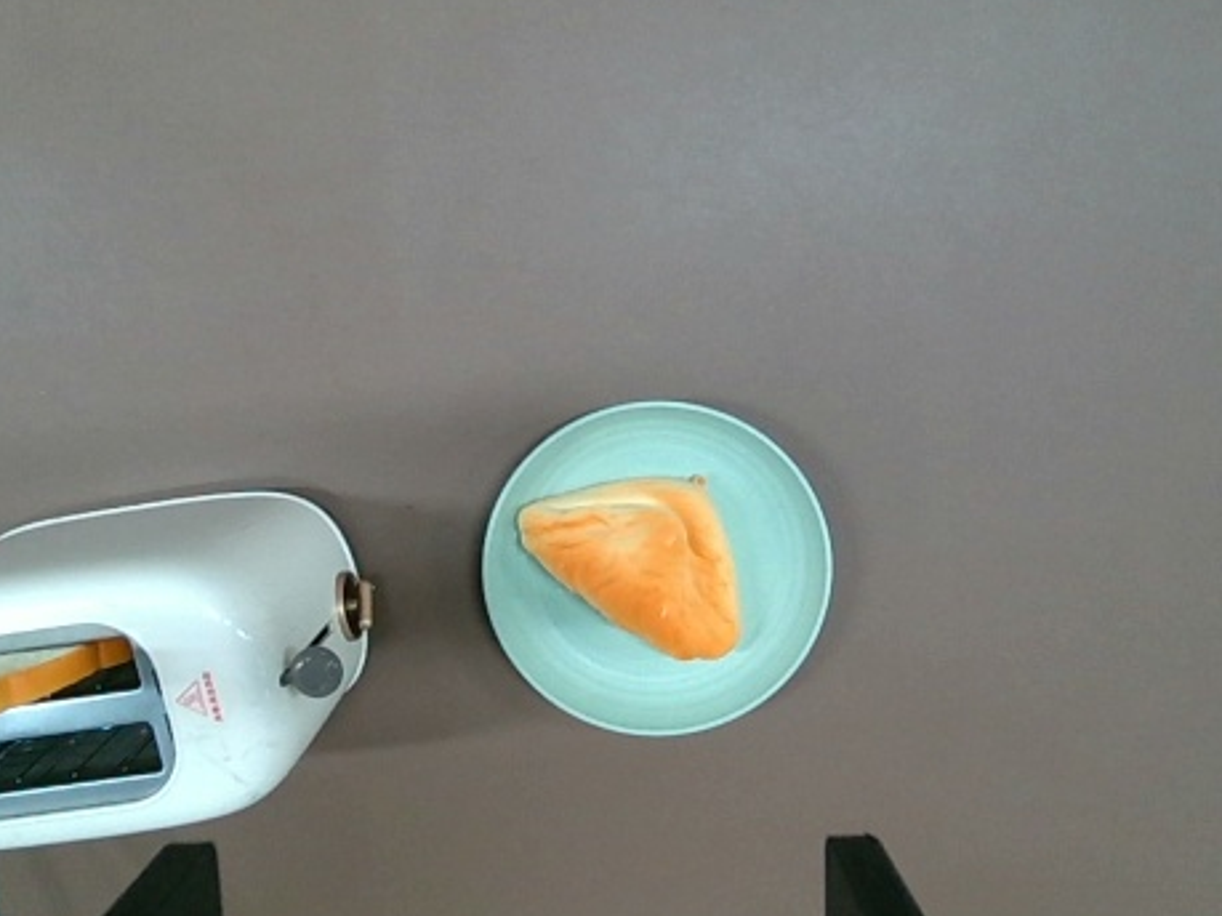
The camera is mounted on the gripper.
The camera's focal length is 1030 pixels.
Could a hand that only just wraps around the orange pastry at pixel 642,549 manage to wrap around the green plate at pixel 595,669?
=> no
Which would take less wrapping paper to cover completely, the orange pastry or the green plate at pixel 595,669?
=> the orange pastry
